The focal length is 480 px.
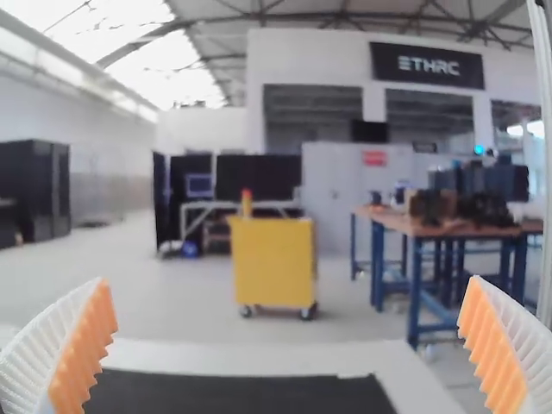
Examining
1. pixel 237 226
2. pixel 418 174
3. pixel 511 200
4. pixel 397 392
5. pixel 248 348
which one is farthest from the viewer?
pixel 418 174

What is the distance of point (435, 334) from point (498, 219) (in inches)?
43.84

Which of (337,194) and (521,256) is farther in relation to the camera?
(337,194)

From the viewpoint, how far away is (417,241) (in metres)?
2.884

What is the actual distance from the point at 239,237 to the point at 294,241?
488mm

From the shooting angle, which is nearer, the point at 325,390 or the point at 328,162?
the point at 325,390

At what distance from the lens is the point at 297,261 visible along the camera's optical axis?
13.527ft

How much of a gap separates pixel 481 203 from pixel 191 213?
4994 millimetres

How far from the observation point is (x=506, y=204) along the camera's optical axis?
280.1cm

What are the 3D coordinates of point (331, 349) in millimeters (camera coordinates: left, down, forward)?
(-123, 333, 1153)

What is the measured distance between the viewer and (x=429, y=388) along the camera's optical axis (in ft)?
2.835

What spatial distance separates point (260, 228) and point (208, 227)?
10.173 feet

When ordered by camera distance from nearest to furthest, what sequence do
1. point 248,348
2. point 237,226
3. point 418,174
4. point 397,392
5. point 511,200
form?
point 397,392
point 248,348
point 511,200
point 237,226
point 418,174

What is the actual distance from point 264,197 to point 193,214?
3.832 ft

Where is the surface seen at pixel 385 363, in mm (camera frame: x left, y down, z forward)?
(-237, 339, 1034)

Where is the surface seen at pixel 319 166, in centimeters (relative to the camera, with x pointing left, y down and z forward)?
(-54.0, -73.9, 695.4)

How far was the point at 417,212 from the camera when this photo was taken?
2.919 m

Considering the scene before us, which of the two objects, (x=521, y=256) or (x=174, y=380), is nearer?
(x=174, y=380)

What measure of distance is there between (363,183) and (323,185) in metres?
0.598

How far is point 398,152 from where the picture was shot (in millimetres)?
6743

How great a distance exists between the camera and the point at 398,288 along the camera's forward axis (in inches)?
182.42

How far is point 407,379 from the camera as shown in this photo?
36.52 inches

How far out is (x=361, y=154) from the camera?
6821 mm
